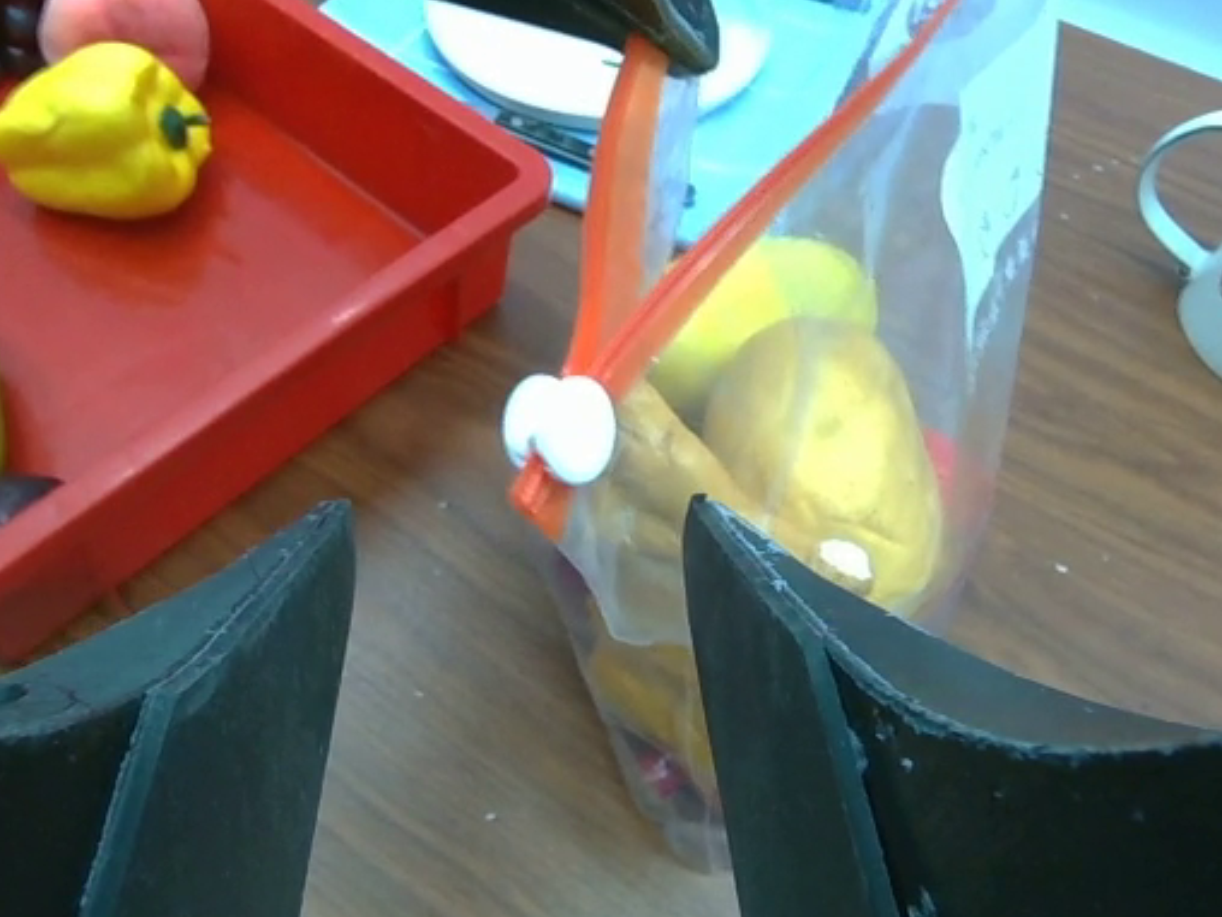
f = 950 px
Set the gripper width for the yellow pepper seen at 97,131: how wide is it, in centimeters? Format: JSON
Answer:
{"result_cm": 8.9}
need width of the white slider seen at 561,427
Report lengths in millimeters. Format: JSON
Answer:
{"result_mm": 16}
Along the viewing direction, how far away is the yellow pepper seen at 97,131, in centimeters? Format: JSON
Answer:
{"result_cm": 41.2}
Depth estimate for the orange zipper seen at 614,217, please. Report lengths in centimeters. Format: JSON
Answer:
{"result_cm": 18.7}
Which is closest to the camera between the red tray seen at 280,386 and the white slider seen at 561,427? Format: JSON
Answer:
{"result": "white slider"}
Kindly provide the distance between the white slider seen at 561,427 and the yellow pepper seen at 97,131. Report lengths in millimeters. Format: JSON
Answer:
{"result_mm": 363}
